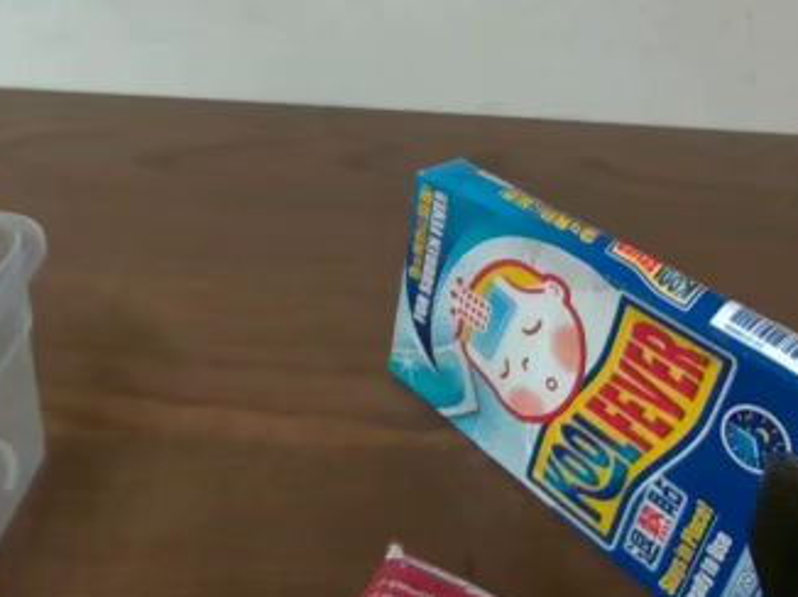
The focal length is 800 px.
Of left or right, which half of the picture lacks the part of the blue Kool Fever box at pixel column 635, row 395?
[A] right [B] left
B
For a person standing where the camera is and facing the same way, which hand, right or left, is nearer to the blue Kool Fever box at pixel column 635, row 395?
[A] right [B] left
A
